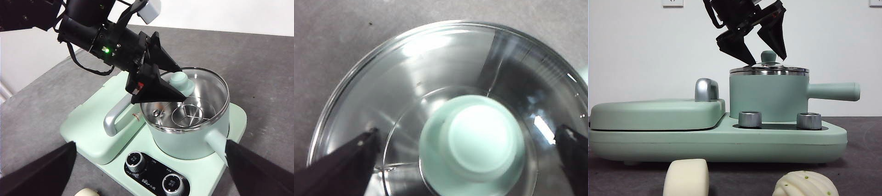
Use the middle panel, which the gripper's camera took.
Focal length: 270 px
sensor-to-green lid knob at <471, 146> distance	10.4 cm
